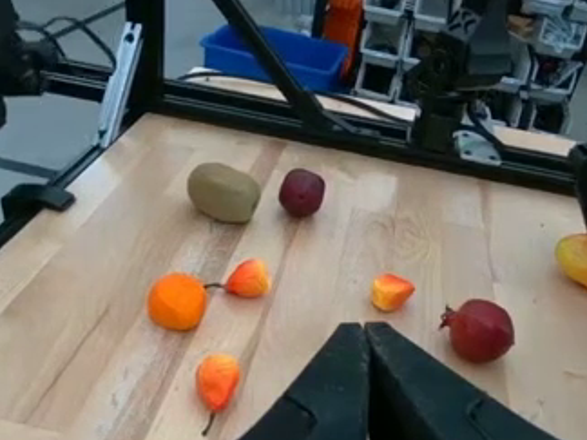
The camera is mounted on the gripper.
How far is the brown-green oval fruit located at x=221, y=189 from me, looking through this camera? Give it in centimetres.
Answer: Around 54.3 cm.
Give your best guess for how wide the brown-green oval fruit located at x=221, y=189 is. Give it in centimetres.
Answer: It measures about 4.7 cm.
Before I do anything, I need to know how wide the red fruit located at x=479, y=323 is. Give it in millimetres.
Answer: Looks like 47 mm.
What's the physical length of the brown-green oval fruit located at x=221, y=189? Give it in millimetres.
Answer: Approximately 69 mm.
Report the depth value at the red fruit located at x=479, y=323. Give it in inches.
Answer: 17.1 in.
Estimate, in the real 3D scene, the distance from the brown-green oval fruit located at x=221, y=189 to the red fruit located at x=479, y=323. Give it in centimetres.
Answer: About 25.7 cm apart.
